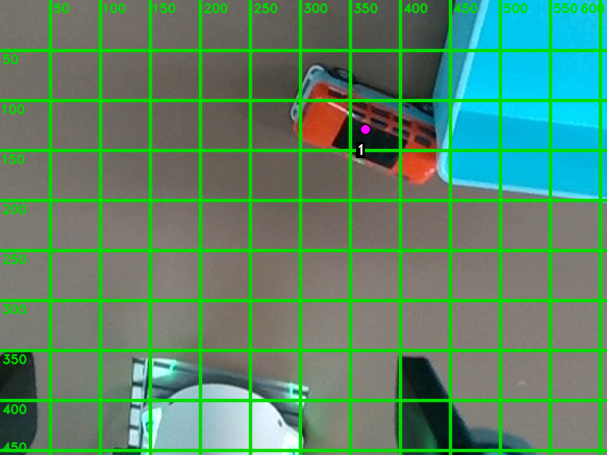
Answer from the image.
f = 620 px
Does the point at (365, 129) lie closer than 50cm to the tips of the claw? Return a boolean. True
